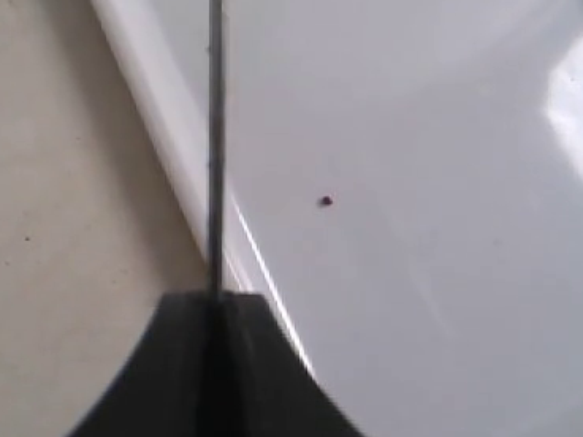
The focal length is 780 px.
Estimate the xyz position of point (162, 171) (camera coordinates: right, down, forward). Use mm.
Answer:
(-40, -14, 237)

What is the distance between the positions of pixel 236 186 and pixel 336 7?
7.6 cm

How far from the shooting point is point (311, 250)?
245mm

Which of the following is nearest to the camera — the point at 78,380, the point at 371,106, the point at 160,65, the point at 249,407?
the point at 249,407

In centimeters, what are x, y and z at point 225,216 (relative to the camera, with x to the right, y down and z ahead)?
(-2.0, -0.1, 23.6)

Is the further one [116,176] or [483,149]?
[483,149]

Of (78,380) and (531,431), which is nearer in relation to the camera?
(78,380)

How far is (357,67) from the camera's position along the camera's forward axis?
26.5 cm

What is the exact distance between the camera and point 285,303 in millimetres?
239

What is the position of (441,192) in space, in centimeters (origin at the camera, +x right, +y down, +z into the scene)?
(4.9, -0.9, 26.3)

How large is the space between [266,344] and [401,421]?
15.2cm

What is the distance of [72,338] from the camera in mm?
218

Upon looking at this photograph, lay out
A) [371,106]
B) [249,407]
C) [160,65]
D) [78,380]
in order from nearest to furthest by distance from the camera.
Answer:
1. [249,407]
2. [78,380]
3. [160,65]
4. [371,106]

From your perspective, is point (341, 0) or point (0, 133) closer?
point (0, 133)

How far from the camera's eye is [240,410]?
3.42 inches

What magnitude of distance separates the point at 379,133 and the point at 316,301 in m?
0.06

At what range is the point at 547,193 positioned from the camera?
0.28m

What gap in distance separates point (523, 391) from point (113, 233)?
13.5 centimetres

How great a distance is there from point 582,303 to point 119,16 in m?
0.17

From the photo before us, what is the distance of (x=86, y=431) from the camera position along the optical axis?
0.08 metres

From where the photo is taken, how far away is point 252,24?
0.845 ft

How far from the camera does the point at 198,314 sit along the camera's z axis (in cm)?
10.7

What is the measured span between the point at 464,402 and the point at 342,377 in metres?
0.04
